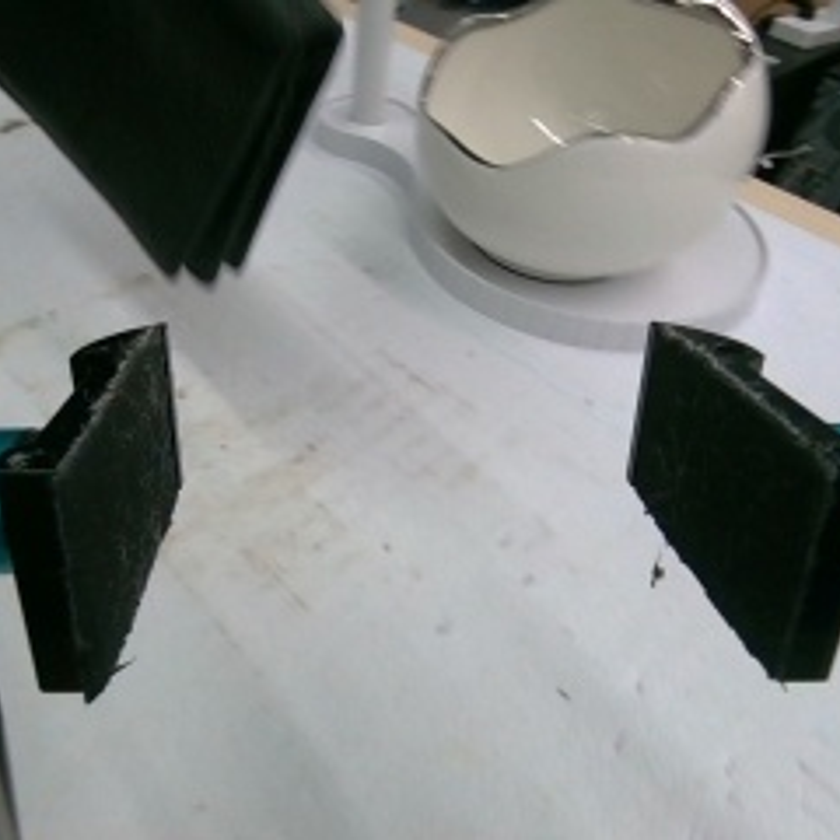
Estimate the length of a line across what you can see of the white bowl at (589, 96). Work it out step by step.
True size ≈ 12.6 cm
Opposite edges: (418, 140), (761, 140)
Size in the image = 761 - 418 = 343 px
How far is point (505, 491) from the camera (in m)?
0.258
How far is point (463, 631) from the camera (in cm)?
22.0
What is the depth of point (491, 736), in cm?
19.9
